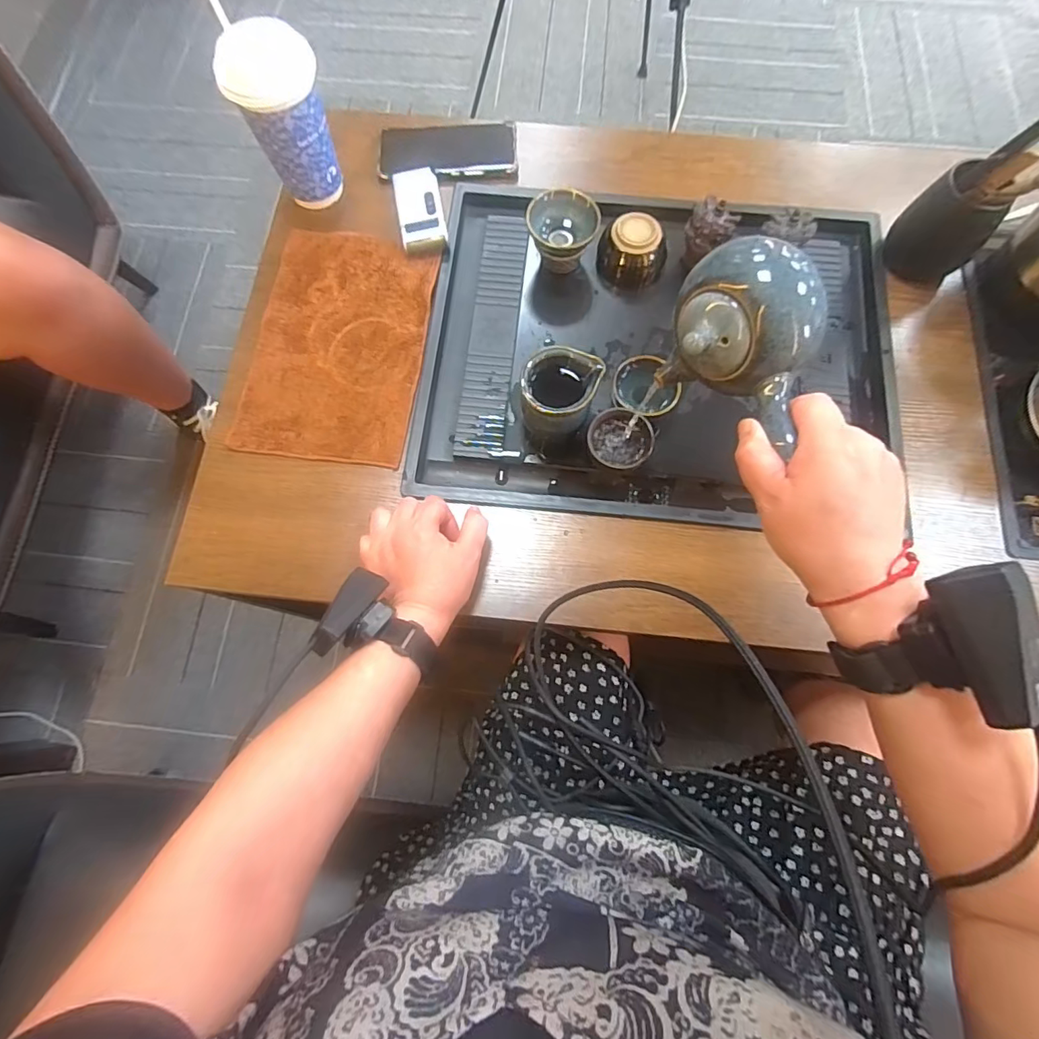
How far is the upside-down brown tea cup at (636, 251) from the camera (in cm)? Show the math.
Edges: (631, 211), (631, 292)
Physical size across the view ~ 8.6 cm
Size in pixels = 292 - 211 = 81 px
Focal length ~ 520 px
Distance from the camera = focal length * physical size / size in pixels = 520 * 8.6 / 81 = 55.2 cm
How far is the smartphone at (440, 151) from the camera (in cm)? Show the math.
Edges: (378, 155), (516, 149)
Physical size across the view ~ 16.1 cm
Size in pixels = sqrt((516 - 378)**2 + (155 - 149)**2) = 138 px
Distance from the camera = focal length * physical size / size in pixels = 520 * 16.1 / 138 = 60.7 cm
